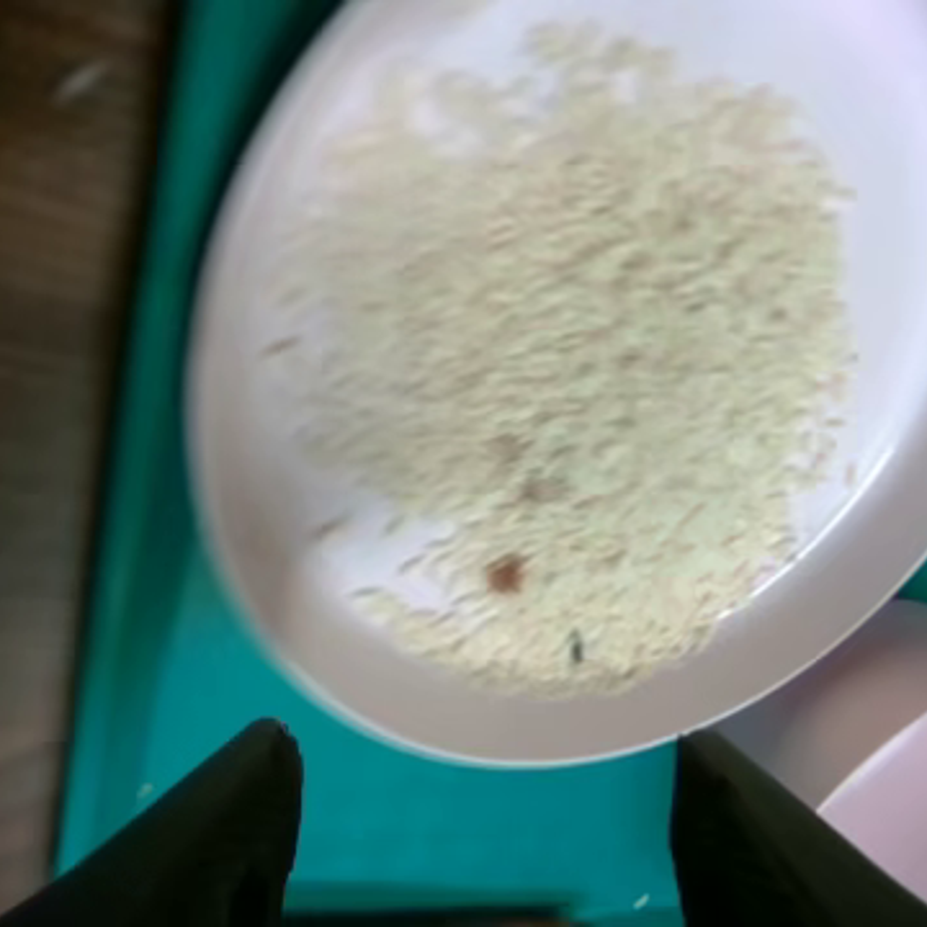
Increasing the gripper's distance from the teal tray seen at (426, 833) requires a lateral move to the right.
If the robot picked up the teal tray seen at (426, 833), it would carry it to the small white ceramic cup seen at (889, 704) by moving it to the right in the frame.
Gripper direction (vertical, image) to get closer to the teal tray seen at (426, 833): down.
